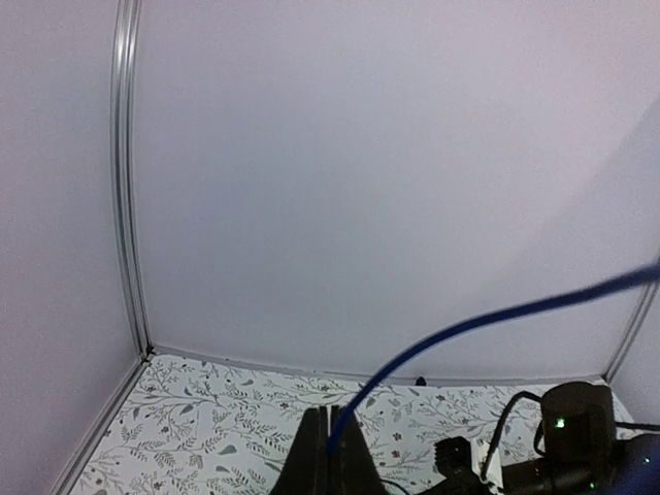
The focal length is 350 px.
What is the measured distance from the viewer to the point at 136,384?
1.909 ft

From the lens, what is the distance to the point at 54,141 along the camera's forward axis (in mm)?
387

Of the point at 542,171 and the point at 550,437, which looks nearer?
the point at 550,437

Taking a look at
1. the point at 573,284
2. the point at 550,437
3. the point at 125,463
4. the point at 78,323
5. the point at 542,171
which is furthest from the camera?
the point at 573,284

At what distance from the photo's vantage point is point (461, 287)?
0.634 m

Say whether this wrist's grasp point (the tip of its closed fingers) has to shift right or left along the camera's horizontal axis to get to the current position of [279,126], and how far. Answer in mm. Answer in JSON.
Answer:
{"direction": "left", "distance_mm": 77}

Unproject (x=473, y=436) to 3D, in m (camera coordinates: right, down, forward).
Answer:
(0.272, 0.359, 0.546)

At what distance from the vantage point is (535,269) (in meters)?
0.615

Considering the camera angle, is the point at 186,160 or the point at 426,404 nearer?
the point at 186,160

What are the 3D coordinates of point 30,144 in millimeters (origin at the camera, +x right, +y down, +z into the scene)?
(-394, -130, 339)

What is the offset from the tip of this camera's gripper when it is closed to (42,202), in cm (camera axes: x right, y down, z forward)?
(-40.3, -10.9, 29.0)

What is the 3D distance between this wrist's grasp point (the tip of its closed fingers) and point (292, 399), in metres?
0.580

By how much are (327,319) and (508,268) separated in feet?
1.204

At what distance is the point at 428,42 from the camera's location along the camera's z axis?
0.484m

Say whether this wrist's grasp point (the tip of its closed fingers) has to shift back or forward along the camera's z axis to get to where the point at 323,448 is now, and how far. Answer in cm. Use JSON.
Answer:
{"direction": "back", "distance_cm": 2.0}

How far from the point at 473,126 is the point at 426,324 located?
15.07 inches

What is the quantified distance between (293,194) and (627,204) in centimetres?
69.4

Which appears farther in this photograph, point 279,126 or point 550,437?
point 279,126

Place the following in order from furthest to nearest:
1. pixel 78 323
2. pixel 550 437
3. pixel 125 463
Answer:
pixel 78 323
pixel 125 463
pixel 550 437

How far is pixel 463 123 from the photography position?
0.529m

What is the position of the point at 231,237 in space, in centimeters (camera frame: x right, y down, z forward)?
(-17.2, -1.0, 61.7)

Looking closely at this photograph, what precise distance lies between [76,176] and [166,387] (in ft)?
1.364

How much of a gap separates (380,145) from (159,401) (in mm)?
598

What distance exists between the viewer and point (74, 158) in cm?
44.1

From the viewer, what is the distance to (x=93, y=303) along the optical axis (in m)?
0.527

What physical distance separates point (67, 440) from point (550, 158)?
3.232 feet

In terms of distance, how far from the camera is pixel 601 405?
21.5 cm
